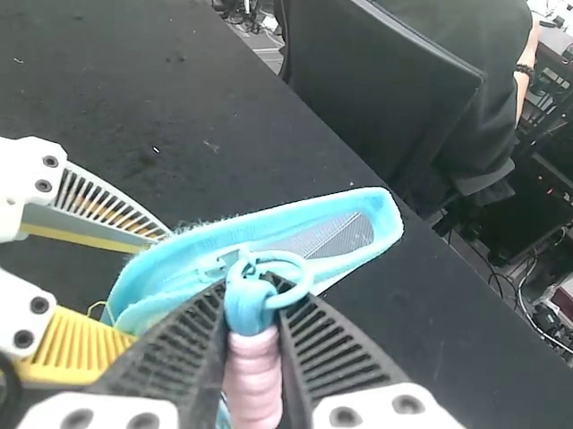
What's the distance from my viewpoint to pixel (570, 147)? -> 120.3 centimeters
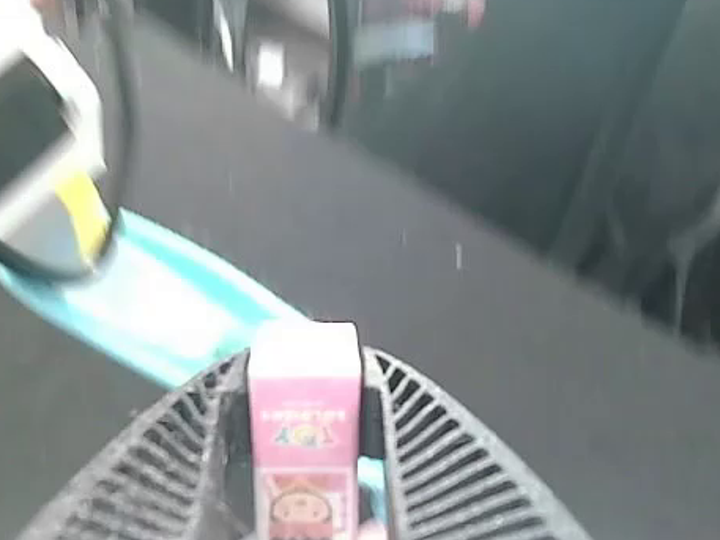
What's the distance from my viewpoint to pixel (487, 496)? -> 9.4 centimeters
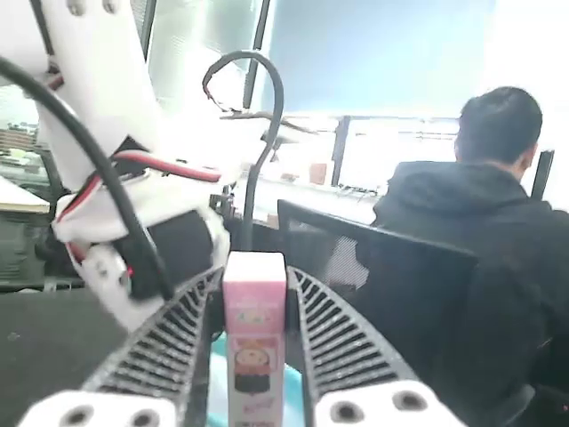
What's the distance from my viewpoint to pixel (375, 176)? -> 274.1 centimeters
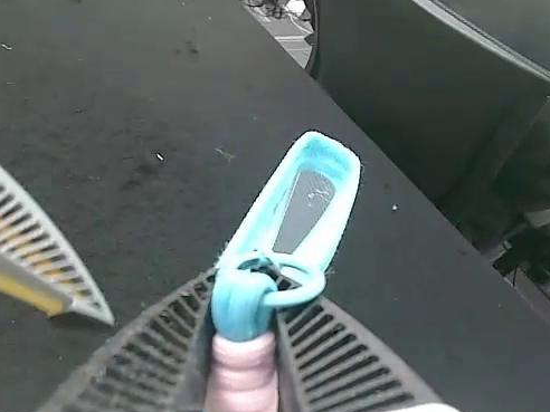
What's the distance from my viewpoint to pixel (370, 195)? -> 51.6 centimeters
